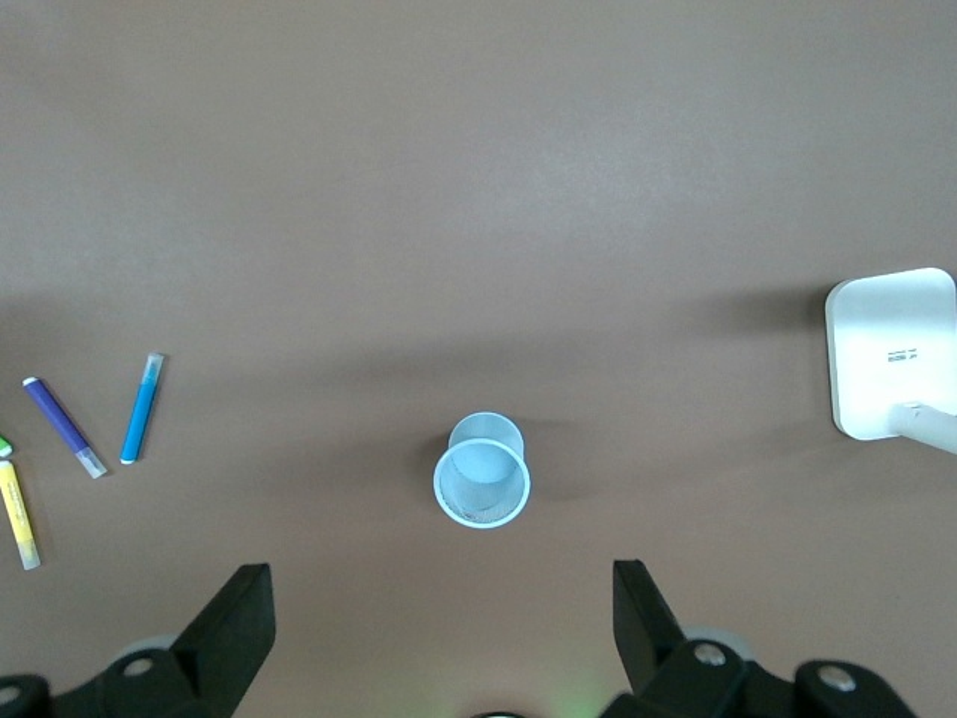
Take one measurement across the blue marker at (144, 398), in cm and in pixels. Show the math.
True span ≈ 13.3 cm
Edge pixels: (127, 465), (156, 353)
Span in the image = √((156 − 127)² + (465 − 353)²) = 116 px
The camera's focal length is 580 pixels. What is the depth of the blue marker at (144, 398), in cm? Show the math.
Distance from the camera = focal length × true span ÷ span in the image = 580 × 13.3 ÷ 116 = 66.5 cm
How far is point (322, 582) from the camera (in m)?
0.675
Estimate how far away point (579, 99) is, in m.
0.565
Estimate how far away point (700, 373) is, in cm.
60.7
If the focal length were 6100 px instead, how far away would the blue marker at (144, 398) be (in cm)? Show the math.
Distance from the camera = focal length × true span ÷ span in the image = 6100 × 13.3 ÷ 116 = 699.4 cm
